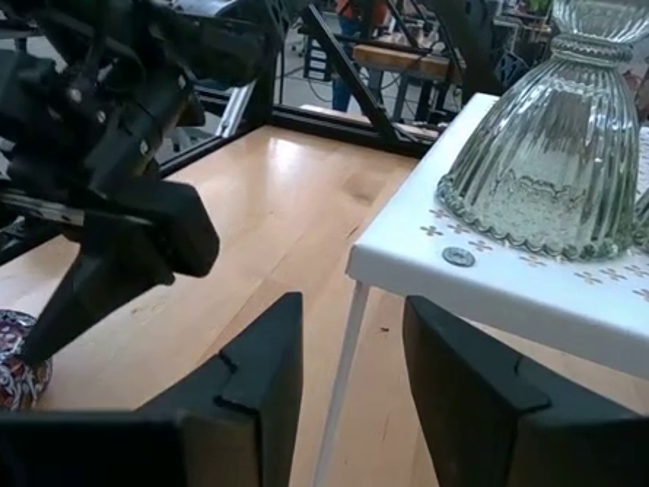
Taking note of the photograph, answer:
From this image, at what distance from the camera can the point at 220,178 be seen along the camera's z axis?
563 millimetres

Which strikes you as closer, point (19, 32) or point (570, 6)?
point (570, 6)

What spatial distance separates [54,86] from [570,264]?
231mm

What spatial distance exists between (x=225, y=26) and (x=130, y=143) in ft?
0.34

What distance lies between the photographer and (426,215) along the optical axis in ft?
0.55

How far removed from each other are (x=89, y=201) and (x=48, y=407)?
11.5 cm

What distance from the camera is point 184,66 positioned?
1.002 ft

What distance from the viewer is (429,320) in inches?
3.59

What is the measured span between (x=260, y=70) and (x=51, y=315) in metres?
0.21

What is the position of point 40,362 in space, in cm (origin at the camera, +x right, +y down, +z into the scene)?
(-13.3, 5.5, 21.7)

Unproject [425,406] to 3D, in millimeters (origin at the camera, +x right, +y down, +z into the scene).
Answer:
(19, 31, 91)

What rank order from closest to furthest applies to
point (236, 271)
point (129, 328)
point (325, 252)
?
point (129, 328) → point (236, 271) → point (325, 252)

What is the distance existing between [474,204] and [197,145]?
1.805 feet

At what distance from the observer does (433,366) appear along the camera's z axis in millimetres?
87

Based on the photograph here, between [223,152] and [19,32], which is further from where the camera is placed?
[19,32]

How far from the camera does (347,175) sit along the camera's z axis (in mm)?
622

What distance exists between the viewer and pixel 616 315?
12.9 cm

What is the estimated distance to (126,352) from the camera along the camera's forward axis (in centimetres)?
29.9

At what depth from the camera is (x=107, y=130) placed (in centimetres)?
24.8

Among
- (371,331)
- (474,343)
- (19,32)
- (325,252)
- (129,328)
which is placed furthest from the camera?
(19,32)

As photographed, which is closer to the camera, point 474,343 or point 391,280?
point 474,343

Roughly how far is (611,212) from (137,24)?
0.26 metres

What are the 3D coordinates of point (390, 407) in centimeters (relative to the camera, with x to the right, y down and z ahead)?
(4.0, 10.1, 29.3)
